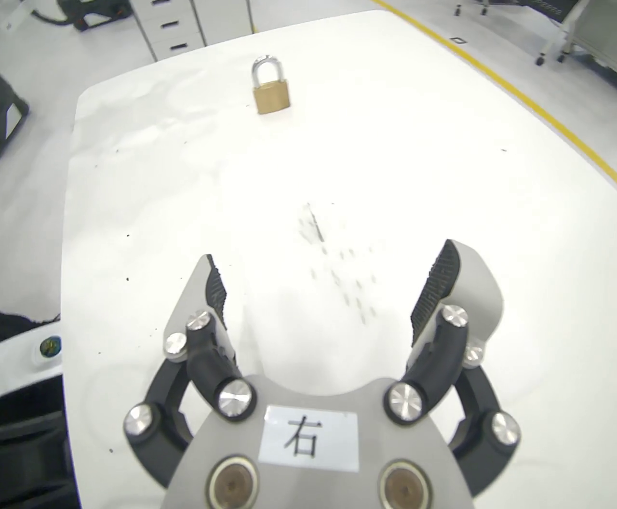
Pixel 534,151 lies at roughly 253 mm from the camera.
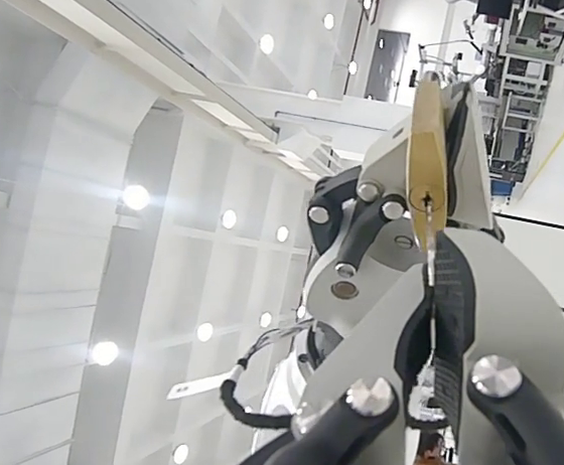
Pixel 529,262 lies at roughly 1845 mm from the camera.
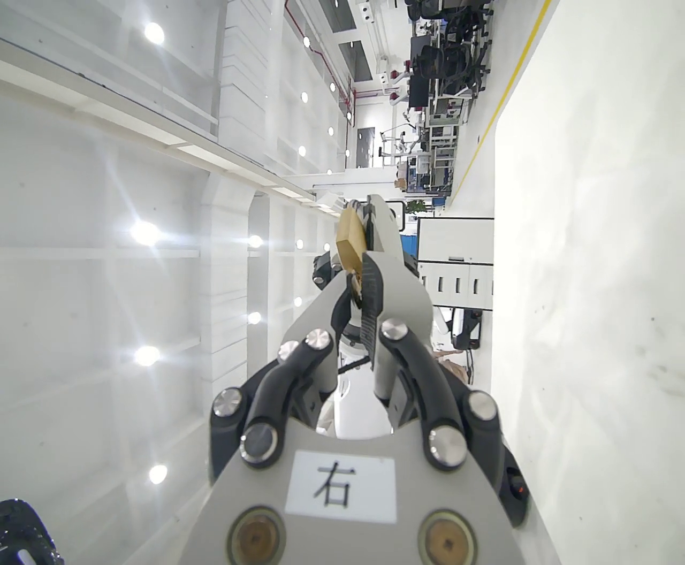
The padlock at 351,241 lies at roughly 144 mm from the camera.
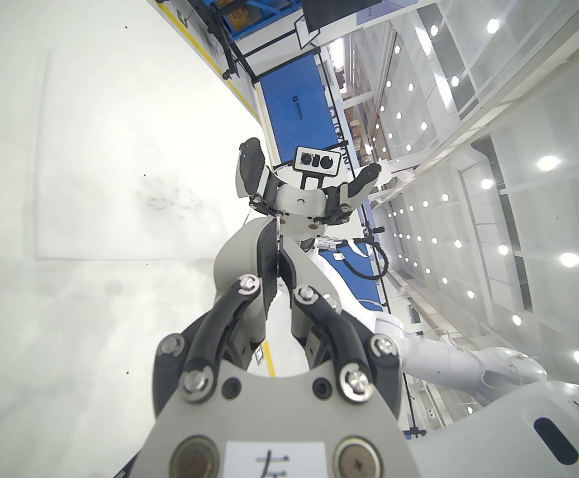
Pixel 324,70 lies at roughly 3098 mm from the camera.
